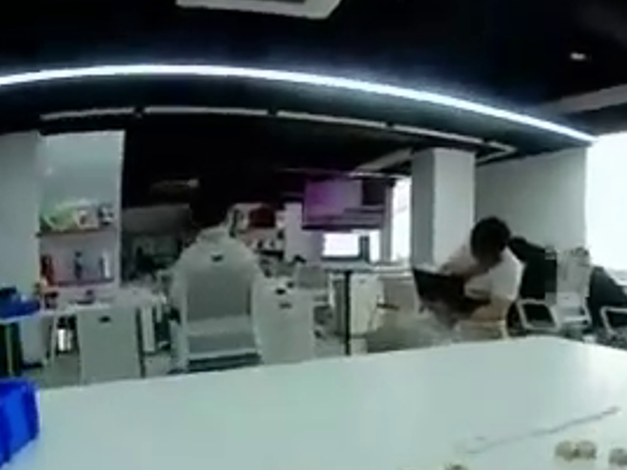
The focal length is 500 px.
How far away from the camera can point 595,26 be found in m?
2.967

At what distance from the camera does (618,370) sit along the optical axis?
2.771ft

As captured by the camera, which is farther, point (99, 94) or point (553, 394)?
point (99, 94)

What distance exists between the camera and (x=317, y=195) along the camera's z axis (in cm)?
349.9

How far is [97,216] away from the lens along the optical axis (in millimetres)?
3702

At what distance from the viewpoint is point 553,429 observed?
1.862 feet

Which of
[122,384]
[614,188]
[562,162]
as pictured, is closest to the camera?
[122,384]

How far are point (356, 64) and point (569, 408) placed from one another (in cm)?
387.4

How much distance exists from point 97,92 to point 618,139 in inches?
224.11

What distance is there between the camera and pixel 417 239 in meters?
6.243

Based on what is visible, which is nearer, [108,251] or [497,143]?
[108,251]

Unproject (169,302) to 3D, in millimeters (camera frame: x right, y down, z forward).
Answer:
(-846, 353, 2775)

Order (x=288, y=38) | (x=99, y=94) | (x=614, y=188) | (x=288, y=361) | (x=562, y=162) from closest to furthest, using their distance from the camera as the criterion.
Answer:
(x=288, y=361) < (x=288, y=38) < (x=99, y=94) < (x=614, y=188) < (x=562, y=162)

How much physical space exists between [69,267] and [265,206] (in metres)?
2.832

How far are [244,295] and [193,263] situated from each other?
0.355 metres

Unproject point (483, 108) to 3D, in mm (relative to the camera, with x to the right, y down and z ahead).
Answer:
(1662, -1355, 4789)

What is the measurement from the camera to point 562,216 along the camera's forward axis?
5.606 meters

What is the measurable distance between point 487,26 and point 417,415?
3.327 metres

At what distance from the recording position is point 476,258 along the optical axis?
8.263ft

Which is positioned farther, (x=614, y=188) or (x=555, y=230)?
(x=555, y=230)

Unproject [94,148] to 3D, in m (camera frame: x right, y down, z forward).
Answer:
(-1.881, -0.792, 3.872)

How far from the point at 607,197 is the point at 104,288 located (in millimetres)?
5322

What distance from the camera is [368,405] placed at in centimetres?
73.3
